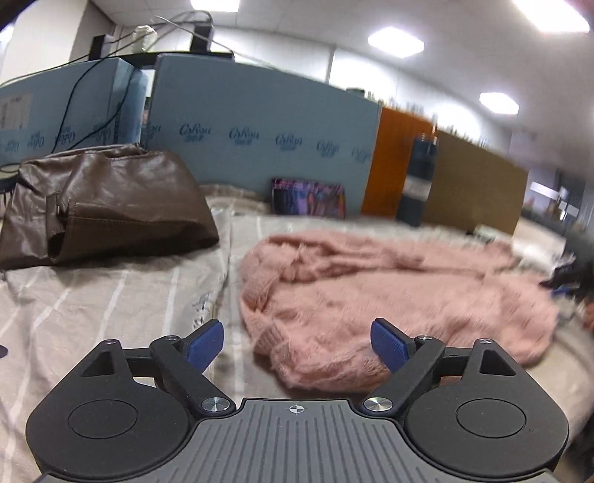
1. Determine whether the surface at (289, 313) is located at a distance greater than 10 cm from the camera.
Yes
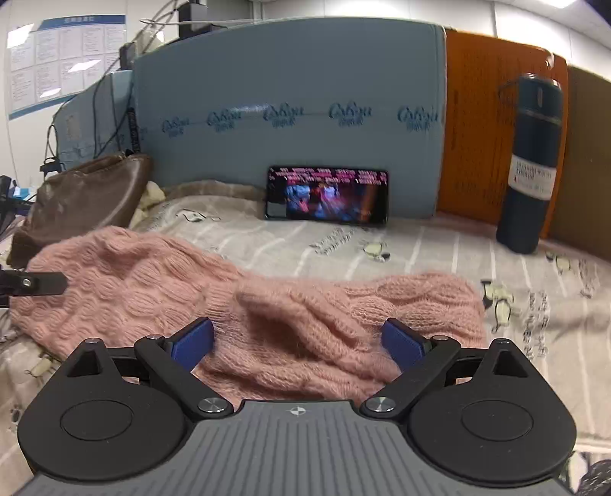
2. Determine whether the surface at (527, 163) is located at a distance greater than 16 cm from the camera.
Yes
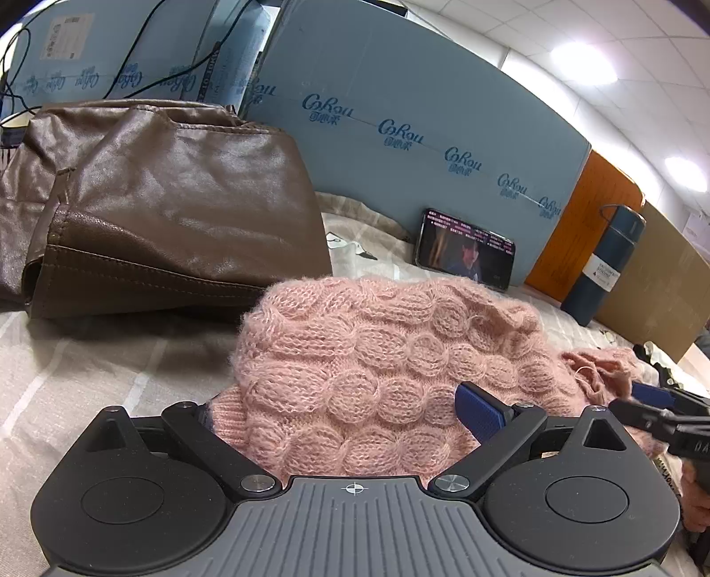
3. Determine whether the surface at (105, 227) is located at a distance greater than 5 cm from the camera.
Yes
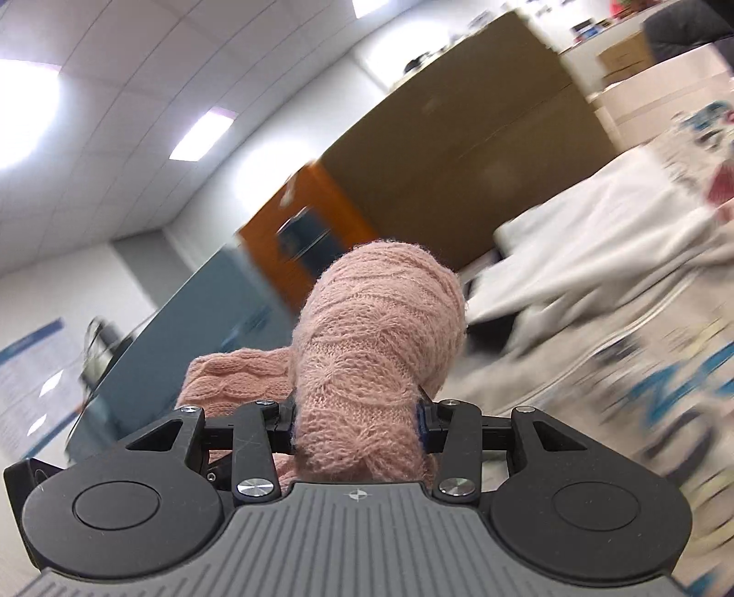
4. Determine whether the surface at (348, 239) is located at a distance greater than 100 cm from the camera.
No
